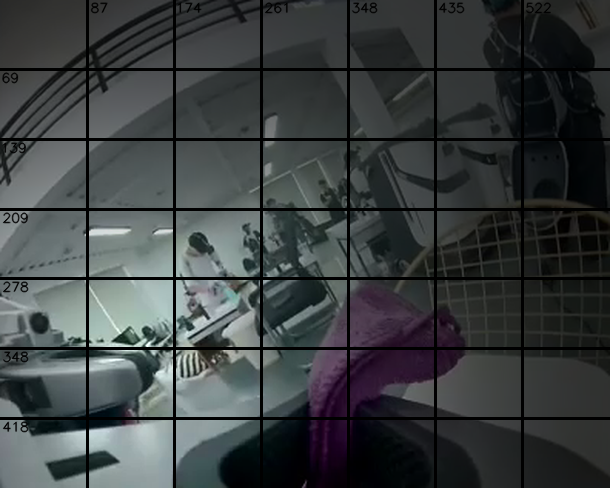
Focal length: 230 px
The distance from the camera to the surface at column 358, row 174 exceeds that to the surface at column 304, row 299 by 4.9 feet.
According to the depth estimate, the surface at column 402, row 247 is 6.1 feet from the camera.
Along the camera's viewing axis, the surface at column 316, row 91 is 11.3 feet out.
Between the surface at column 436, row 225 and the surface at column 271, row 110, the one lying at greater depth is the surface at column 271, row 110.
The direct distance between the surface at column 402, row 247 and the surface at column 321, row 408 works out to 6.5 feet.
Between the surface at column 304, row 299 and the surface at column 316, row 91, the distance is 11.1 feet.
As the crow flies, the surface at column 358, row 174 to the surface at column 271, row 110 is 5.7 feet.
